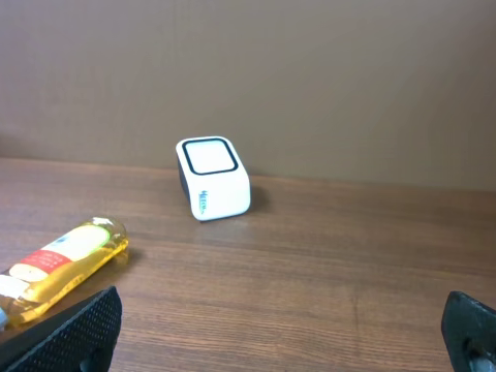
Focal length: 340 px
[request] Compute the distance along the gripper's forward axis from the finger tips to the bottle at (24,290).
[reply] 15.6 centimeters.
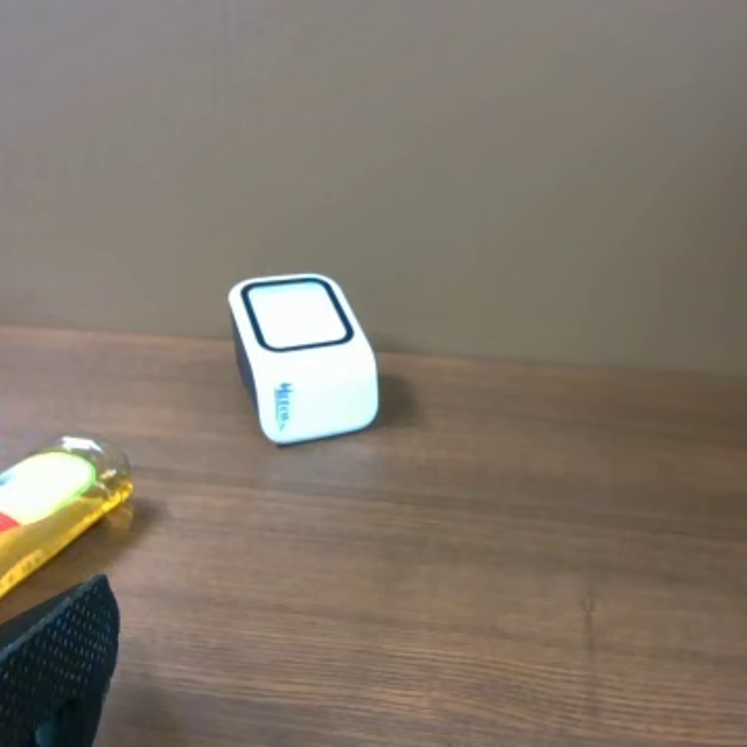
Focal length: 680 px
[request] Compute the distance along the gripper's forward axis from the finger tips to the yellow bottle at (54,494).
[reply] 22.2 centimeters.
